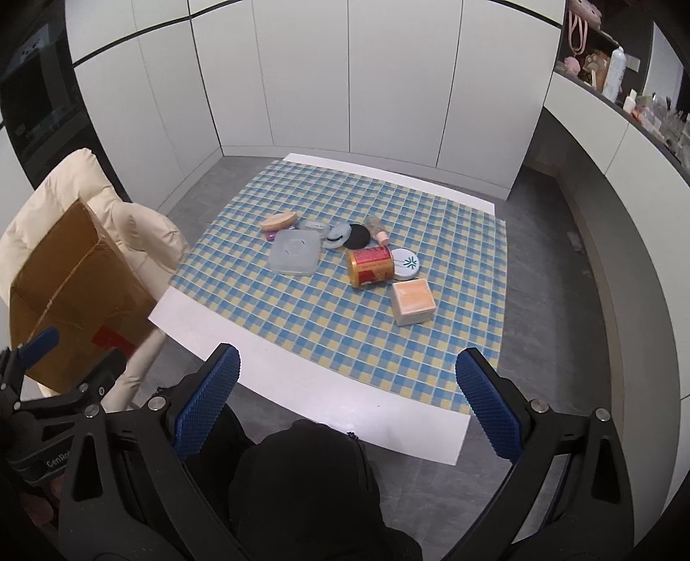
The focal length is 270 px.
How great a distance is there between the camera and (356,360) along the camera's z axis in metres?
0.35

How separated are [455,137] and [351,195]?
0.89m

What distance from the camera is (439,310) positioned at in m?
0.40

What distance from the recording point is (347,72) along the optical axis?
0.97 meters

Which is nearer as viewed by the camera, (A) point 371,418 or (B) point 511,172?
(A) point 371,418

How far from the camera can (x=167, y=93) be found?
0.91 metres

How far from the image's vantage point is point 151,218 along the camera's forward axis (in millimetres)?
437

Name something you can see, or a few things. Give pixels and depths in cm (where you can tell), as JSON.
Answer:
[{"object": "clear plastic case", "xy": [296, 251]}, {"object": "peach-topped carton", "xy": [412, 301], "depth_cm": 35.4}, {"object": "checked cloth", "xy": [345, 328], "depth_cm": 38.2}, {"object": "white round tin", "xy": [406, 263], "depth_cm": 42.7}, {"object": "small pinkish bottle", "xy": [378, 231], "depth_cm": 46.9}, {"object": "pale grey pouch", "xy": [337, 235], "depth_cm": 45.5}]

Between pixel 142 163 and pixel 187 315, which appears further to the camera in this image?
pixel 142 163

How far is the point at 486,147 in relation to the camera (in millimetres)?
1066

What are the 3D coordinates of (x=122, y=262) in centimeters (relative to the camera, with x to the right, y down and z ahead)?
(-36.8, -1.6, 32.1)

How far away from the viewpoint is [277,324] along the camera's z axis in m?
0.39

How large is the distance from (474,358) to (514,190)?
1.66m

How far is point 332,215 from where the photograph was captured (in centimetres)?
51.8

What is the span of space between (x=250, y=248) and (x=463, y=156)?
3.817 ft

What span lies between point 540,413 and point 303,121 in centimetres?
149.4

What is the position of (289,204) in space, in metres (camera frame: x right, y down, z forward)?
(-0.120, -0.142, 0.540)

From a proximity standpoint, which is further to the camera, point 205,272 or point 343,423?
point 205,272
